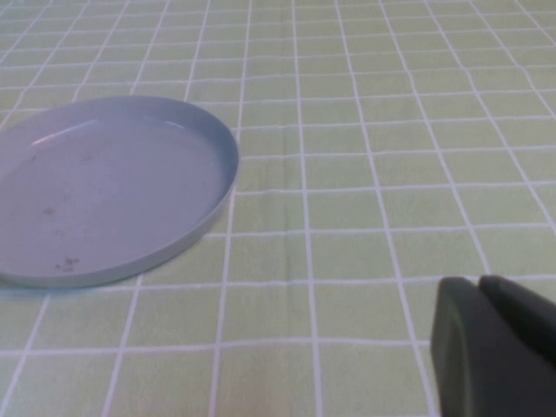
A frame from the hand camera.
Q: How far off is the surface at x=291, y=140 from the surface at x=186, y=301? Reply in plain English.
A: My estimate is 169 millimetres.
Q: How far off is the surface at x=455, y=208 from the surface at x=84, y=209? Reply in plain English.
A: My estimate is 244 millimetres.
Q: How far off is the surface at x=211, y=56 from the surface at x=230, y=115? Reply in plain English.
A: My estimate is 113 millimetres.
Q: distance camera the surface at x=211, y=56
Reply in plain English.
A: The depth is 521 millimetres.
Q: Would you say the surface at x=455, y=208 sits under 250 millimetres away from the camera?
A: Nope
Q: What's the depth to the surface at x=230, y=115? Reply in plain English.
A: I'd estimate 440 millimetres.
